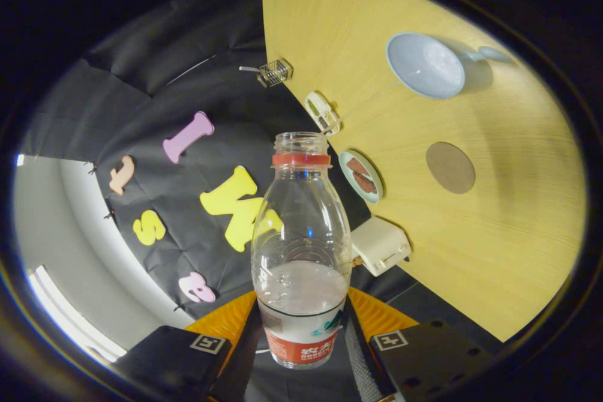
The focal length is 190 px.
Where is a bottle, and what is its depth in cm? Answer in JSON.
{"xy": [300, 252], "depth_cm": 9.1}
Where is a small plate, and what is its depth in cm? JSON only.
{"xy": [348, 155], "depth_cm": 51.7}
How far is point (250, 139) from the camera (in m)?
0.77
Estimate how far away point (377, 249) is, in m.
0.53
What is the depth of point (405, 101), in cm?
23.0
